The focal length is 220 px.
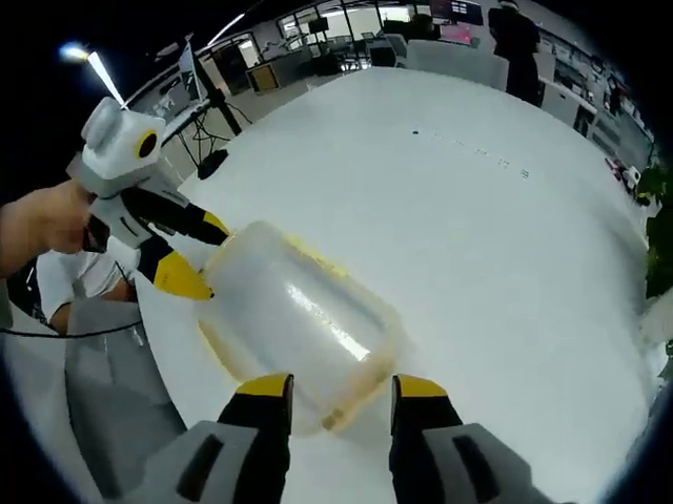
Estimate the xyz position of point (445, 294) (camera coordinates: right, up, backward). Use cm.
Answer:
(10.5, -2.7, -19.8)

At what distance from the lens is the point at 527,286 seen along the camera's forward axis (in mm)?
174

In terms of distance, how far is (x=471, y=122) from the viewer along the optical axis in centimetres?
32.6

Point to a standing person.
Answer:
(517, 33)

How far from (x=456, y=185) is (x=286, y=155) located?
1.010ft

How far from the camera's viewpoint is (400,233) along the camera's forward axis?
0.242 m

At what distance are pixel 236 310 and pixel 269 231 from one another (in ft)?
0.375

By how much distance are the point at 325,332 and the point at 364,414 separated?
0.088 metres

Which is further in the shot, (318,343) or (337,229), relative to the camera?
(337,229)

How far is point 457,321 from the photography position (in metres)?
0.183

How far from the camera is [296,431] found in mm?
168

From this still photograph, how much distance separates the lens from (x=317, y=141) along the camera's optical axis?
1.257ft

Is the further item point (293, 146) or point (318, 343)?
point (293, 146)

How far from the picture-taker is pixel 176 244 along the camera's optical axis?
35.2 cm

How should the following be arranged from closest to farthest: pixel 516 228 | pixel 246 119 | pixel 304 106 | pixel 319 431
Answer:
1. pixel 319 431
2. pixel 516 228
3. pixel 304 106
4. pixel 246 119

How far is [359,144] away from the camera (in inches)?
13.58

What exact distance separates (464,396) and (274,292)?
0.732 feet

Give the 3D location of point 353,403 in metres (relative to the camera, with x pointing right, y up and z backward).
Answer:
(0.014, -0.124, -0.172)
